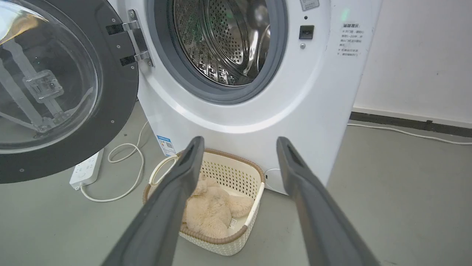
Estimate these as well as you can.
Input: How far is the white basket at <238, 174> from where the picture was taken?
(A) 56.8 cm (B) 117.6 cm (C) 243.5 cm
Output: A
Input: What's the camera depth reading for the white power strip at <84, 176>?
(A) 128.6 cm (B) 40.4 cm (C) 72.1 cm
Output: C
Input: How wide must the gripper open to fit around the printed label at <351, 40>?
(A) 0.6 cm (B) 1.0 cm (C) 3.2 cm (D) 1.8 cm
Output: C
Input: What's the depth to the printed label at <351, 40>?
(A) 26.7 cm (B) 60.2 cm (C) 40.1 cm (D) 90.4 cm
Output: A
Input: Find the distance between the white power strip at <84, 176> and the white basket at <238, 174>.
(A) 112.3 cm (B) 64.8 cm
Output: B
